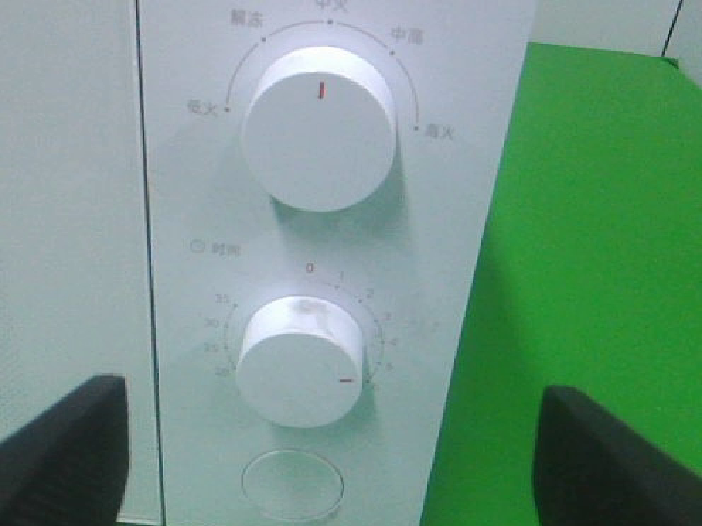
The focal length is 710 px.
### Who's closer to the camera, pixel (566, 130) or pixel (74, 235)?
Pixel (74, 235)

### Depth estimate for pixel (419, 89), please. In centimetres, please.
17.4 cm

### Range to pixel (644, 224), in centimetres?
53.1 cm

